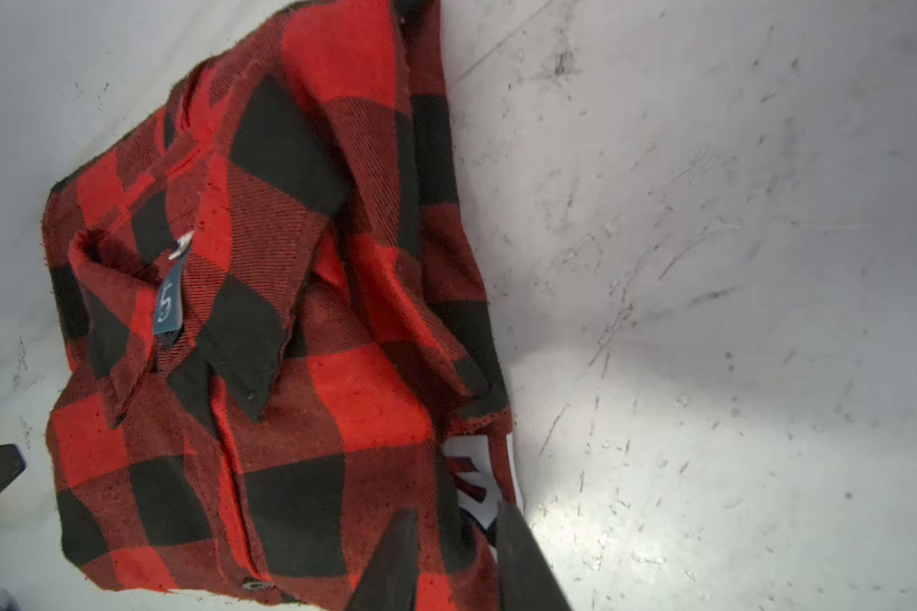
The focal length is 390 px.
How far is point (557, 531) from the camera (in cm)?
14.7
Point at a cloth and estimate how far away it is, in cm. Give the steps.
Position in the image: (246, 443)
Edges: (252, 33), (291, 600)
Apparent size = sqrt((291 - 252)**2 + (600 - 33)**2) = 568 px
Actual size ~ 19.0 cm
Distance = focal length * actual size / apparent size = 390 * 19.0 / 568 = 13.0 cm
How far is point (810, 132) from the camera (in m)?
0.109
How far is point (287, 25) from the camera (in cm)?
12.3
